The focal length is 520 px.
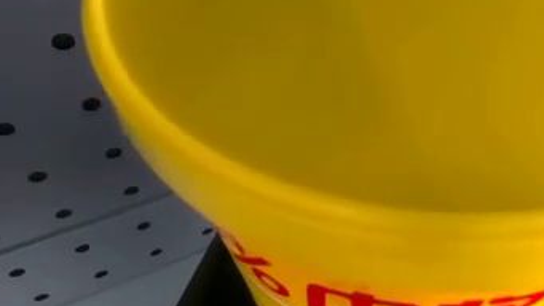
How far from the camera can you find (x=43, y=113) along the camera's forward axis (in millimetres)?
199

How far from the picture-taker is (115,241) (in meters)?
0.243

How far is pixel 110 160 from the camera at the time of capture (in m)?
0.221

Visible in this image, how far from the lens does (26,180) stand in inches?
8.30

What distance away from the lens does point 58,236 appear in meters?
0.230

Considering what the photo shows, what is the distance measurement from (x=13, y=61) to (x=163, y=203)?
0.290 ft

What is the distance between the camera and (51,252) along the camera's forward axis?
0.233 metres

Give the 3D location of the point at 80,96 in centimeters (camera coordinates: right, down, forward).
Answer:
(-6.6, -2.0, 19.8)

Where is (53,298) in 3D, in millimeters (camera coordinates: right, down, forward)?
(-95, 65, 245)

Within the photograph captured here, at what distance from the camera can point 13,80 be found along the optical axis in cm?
18.7

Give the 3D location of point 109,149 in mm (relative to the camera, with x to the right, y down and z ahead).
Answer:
(-63, -1, 218)

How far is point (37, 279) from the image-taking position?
23.8cm

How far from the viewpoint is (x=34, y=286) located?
238mm
